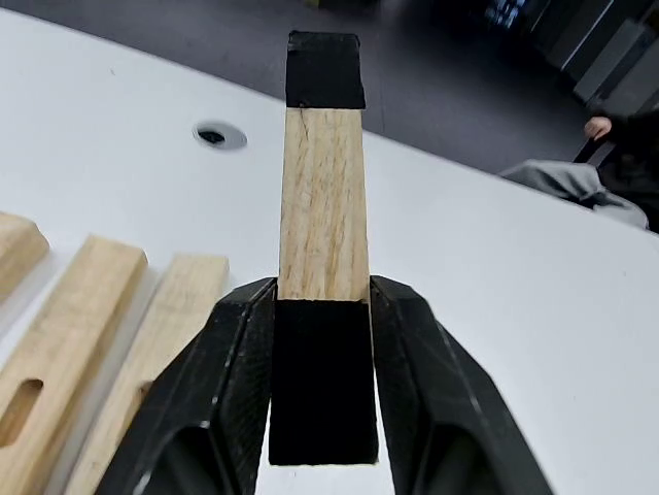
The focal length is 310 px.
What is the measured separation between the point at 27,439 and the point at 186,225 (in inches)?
6.84

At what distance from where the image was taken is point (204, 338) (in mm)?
72

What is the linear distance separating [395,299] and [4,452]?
182mm

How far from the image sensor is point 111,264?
0.663 ft

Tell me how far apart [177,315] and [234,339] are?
14.6cm

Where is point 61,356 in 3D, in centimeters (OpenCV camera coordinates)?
(-13.7, 4.6, 16.2)

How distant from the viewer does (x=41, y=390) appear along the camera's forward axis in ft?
0.51

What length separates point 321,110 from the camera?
4.62 inches

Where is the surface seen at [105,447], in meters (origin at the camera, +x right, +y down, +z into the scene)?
(-0.103, 0.084, 0.146)

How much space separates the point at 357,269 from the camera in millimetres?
95

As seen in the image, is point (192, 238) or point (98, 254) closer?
point (98, 254)

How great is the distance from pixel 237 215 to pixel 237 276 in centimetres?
7.2

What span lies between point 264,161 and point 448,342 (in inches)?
13.08

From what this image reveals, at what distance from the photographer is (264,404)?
0.285 ft

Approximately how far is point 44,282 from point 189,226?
103 mm

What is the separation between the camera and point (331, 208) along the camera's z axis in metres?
0.10

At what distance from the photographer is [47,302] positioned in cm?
17.7

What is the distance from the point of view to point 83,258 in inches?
7.86

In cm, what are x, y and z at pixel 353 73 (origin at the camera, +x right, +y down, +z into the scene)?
(1.1, -7.7, 12.5)

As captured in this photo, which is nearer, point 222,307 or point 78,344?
point 222,307

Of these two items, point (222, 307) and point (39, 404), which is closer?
point (222, 307)

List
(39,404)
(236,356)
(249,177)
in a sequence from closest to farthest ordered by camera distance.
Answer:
(236,356) → (39,404) → (249,177)

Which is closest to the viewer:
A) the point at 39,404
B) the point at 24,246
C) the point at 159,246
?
the point at 39,404
